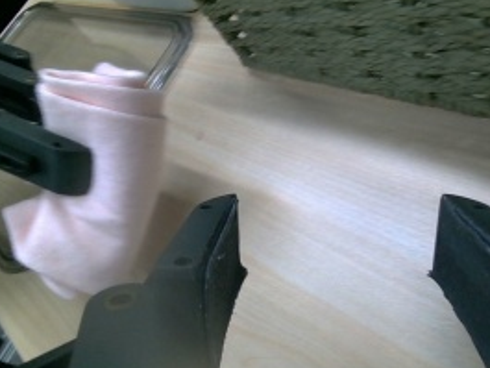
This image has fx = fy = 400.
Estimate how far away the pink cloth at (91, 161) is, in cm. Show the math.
Physical span ≈ 9.5 cm
Endpoints: (57, 290), (116, 69)
Span in pixels = √((116 − 57)² + (290 − 69)²) = 229 px
Distance = focal length × physical span / span in pixels = 400 × 9.5 / 229 = 16.6 cm
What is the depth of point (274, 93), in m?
0.212
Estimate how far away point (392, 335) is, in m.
0.136
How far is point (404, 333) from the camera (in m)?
0.135
